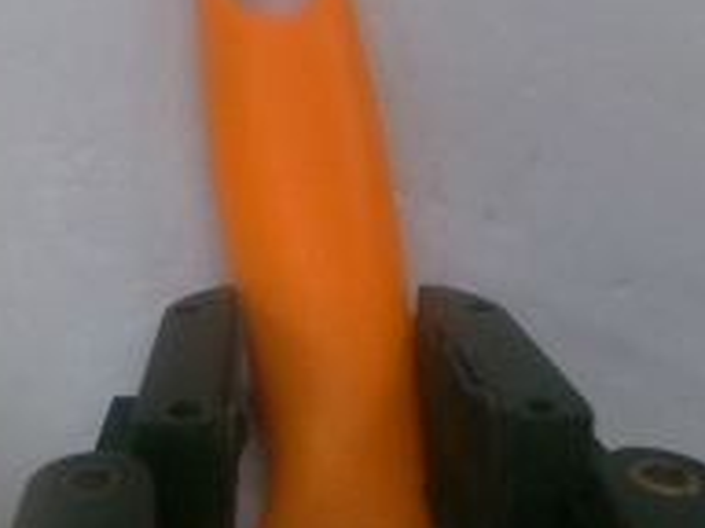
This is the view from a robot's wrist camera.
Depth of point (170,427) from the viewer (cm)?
Maybe 6.8 centimetres.

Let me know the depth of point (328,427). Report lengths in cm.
I'd estimate 8.6 centimetres.

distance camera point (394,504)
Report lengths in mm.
The depth is 85 millimetres.

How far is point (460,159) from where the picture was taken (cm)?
The camera is 12.4 centimetres from point (460,159).

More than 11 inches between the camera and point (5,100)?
no

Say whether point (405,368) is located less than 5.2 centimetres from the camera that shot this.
no

